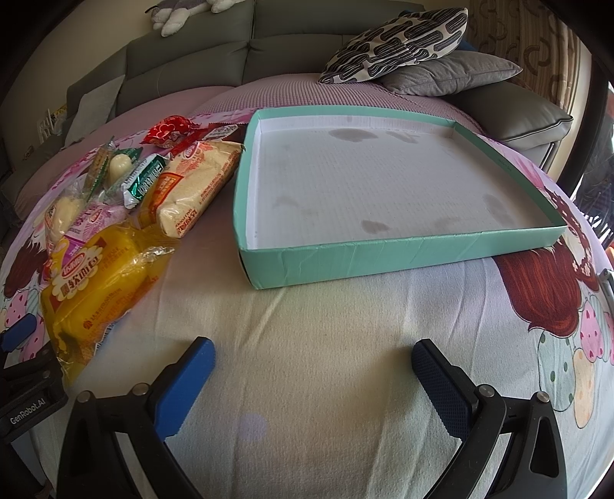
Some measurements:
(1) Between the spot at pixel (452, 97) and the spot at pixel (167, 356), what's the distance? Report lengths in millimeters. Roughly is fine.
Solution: 755
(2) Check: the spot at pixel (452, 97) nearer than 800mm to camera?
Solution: Yes
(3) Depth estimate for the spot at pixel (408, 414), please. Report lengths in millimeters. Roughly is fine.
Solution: 81
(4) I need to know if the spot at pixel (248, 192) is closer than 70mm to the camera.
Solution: No
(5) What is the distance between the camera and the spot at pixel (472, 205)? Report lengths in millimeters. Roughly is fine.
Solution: 163
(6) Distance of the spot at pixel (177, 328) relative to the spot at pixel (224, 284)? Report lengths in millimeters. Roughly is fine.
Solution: 36
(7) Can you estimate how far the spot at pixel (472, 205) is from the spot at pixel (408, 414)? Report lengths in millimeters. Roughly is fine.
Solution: 173
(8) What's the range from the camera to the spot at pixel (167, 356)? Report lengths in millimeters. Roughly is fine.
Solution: 96
